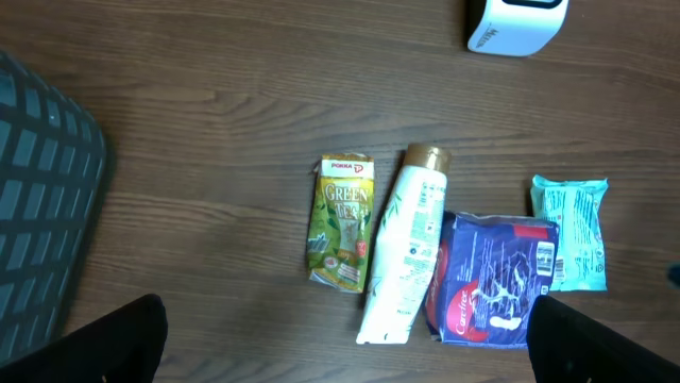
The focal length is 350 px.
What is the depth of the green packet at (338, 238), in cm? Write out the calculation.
True span ~ 12.8 cm
Edge pixels: (333, 286), (348, 155)
Span in pixels = sqrt((348 - 333)**2 + (286 - 155)**2) = 132 px
Depth = focal length * true span / span in pixels = 350 * 12.8 / 132 = 33.9 cm
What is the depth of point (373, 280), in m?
0.349
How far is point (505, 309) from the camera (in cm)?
32.8
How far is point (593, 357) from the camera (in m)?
0.066
